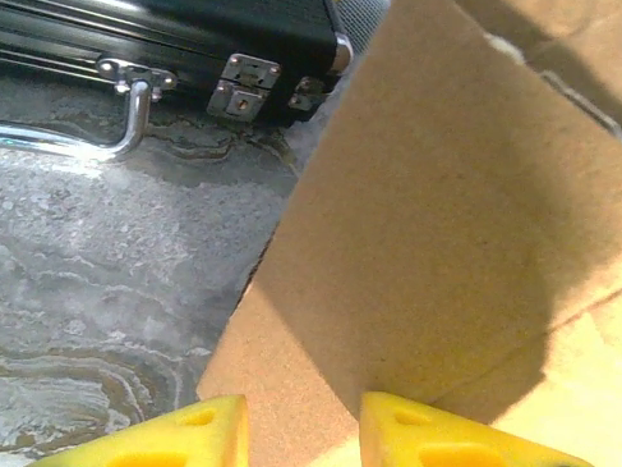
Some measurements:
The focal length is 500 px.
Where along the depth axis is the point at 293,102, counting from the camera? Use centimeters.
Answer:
~26.6 centimeters.
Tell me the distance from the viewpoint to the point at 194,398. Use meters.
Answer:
~0.193 meters.
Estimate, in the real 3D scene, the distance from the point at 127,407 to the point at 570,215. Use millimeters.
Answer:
~166 millimeters.
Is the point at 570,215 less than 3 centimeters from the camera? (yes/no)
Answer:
No.
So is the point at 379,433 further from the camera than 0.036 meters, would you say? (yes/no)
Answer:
Yes.
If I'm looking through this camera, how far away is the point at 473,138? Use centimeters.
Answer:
~6.5 centimeters.
